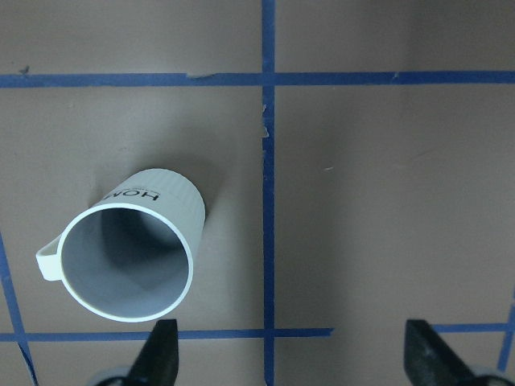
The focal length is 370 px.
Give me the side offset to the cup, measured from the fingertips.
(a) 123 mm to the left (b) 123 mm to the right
a
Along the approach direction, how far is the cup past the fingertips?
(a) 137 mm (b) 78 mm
a
